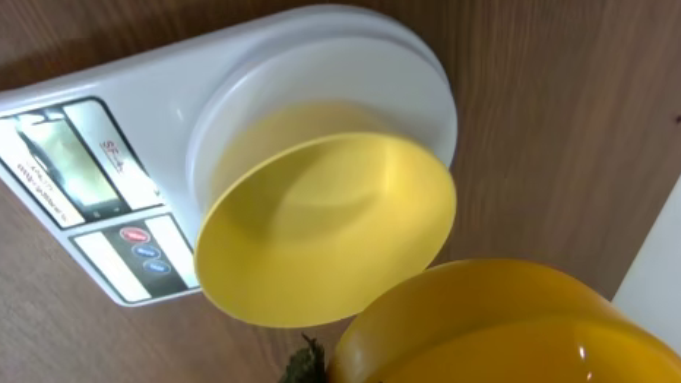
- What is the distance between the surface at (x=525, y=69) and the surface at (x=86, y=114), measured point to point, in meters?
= 0.245
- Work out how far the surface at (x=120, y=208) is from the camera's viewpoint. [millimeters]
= 241
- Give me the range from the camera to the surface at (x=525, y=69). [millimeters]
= 295
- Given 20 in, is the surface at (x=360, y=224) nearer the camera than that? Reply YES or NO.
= YES.
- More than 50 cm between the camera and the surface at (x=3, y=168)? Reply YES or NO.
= NO.
